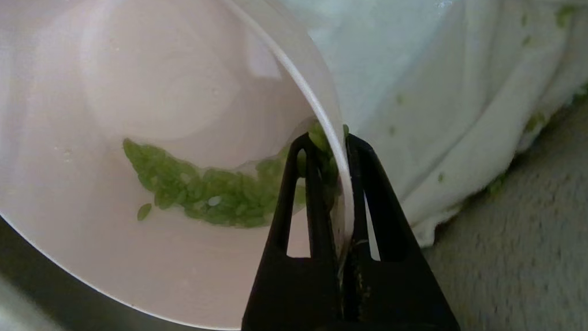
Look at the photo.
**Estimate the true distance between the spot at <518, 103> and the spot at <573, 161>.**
0.059 meters

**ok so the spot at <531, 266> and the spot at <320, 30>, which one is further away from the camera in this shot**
the spot at <320, 30>

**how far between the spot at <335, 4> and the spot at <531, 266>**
0.221 meters

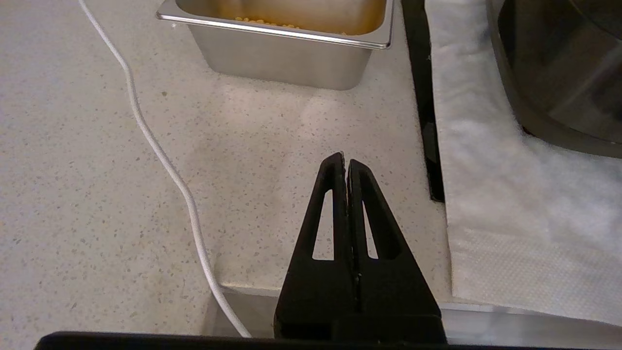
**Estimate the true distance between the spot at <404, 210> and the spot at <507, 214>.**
0.105 meters

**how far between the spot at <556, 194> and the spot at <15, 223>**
0.542 meters

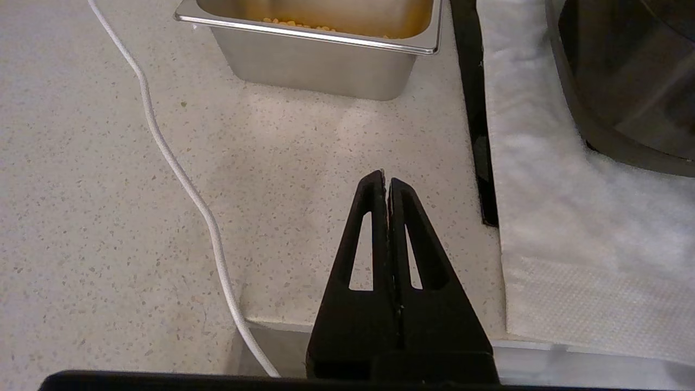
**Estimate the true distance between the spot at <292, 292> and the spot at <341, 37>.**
0.227 meters

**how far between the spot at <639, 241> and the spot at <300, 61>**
0.367 meters

